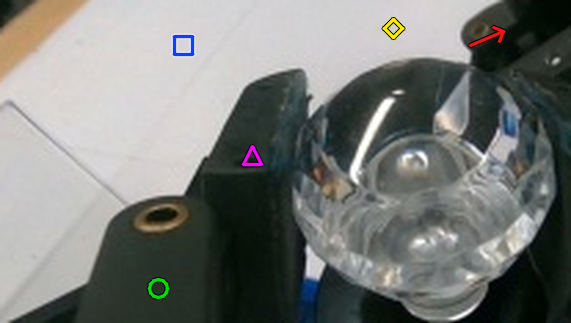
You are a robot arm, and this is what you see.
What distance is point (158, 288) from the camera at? 6.9 cm.
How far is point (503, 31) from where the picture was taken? 14.1 cm.
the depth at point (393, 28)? 35.1 cm.
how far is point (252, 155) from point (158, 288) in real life 2.3 cm.
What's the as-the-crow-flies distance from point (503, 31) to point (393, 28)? 21.5 cm.
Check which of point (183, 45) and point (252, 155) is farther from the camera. Point (183, 45).
